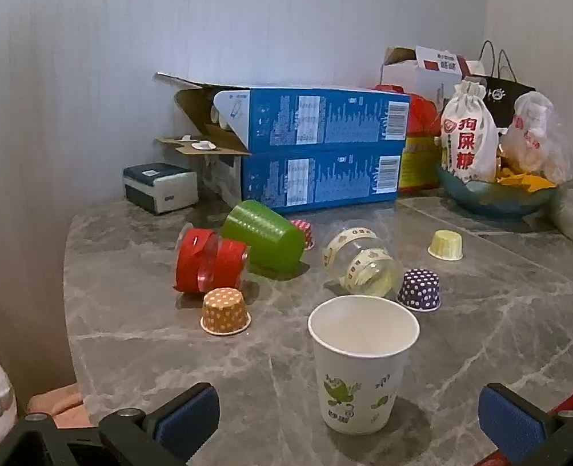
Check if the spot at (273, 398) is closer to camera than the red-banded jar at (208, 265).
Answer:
Yes.
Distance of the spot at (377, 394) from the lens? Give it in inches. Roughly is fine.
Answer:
10 inches, roughly.
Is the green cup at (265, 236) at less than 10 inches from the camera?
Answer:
No.
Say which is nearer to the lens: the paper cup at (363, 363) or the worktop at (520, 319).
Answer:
I'd say the paper cup.
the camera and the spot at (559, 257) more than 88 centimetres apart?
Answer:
No.
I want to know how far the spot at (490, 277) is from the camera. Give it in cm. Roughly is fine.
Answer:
Depth: 48 centimetres.
